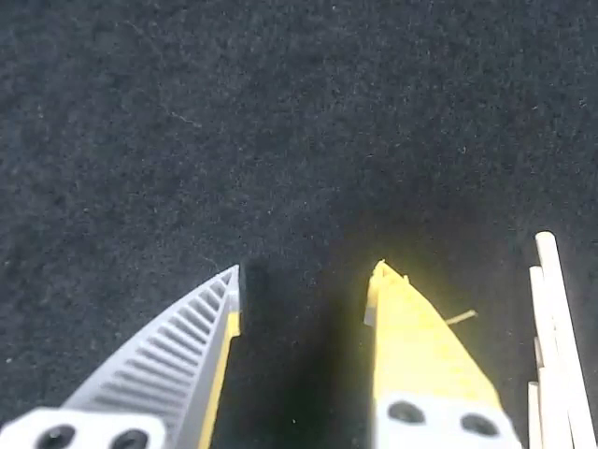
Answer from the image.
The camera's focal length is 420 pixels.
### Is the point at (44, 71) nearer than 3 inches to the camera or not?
No

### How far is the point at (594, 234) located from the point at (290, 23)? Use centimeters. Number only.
14.8

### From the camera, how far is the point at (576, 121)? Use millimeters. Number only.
168

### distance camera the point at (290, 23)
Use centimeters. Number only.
13.8

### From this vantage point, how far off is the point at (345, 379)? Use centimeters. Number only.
15.5

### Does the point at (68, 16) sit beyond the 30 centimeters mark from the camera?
No

